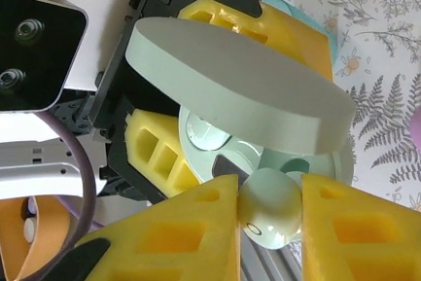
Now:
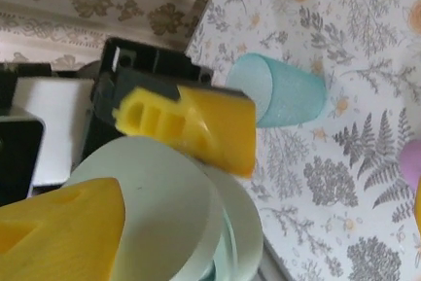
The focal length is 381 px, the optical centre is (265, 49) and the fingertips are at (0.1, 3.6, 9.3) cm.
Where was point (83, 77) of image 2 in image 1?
out of view
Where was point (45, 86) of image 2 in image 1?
out of view
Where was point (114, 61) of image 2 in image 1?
out of view
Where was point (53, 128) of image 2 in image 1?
[90, 29]
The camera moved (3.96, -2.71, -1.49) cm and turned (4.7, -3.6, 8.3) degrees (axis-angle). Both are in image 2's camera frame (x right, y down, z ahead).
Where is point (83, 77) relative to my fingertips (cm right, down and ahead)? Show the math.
Match in image 1: out of view, so can't triangulate
Estimated depth ≈ 20.1 cm
Right of the camera = (x - centre x) * depth / focal length = (83 - 265) * 20.1 / 381 = -9.6 cm
Down from the camera = (y - centre y) * depth / focal length = (77 - 49) * 20.1 / 381 = 1.5 cm
From the fingertips = (right, down, depth) - fingertips = (-9.6, 1.5, 20.1) - (0.1, 3.6, 9.3) = (-9.7, -2.1, 10.8) cm
Between the fingers? no
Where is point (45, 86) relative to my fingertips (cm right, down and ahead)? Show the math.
Match in image 1: out of view, so can't triangulate
Estimated depth ≈ 17.8 cm
Right of the camera = (x - centre x) * depth / focal length = (45 - 265) * 17.8 / 381 = -10.3 cm
Down from the camera = (y - centre y) * depth / focal length = (86 - 49) * 17.8 / 381 = 1.7 cm
From the fingertips = (right, down, depth) - fingertips = (-10.3, 1.7, 17.8) - (0.1, 3.6, 9.3) = (-10.4, -1.9, 8.5) cm
Between the fingers? no
